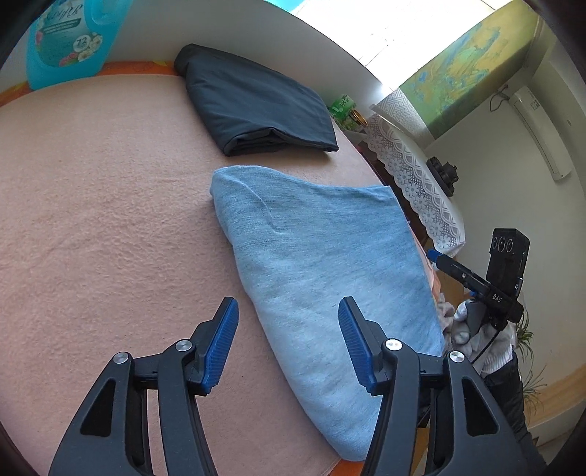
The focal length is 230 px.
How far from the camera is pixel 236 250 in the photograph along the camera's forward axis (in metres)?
0.15

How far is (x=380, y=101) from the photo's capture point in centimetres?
71.7

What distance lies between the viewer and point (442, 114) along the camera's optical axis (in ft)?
3.57

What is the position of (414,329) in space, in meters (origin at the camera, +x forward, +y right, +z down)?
(0.207, 0.132, 0.093)

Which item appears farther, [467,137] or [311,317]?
[467,137]

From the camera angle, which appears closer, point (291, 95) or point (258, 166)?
point (258, 166)

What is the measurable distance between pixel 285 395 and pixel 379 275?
0.14 meters

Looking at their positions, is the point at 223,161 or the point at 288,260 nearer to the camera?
the point at 288,260

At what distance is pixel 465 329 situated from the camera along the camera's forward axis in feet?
0.75

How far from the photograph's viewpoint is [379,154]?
2.938ft

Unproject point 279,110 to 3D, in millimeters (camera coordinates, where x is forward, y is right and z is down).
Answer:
(293, -18, -197)

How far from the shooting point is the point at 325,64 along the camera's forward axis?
47.1 centimetres

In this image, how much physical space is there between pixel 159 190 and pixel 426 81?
3.426 ft

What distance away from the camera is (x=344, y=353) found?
149 mm

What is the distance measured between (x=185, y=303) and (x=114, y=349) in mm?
58

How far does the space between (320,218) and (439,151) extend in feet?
6.79

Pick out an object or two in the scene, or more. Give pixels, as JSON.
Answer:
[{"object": "pink blanket", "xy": [92, 220]}, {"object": "lace-covered table", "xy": [414, 172]}]

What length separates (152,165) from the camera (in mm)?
162
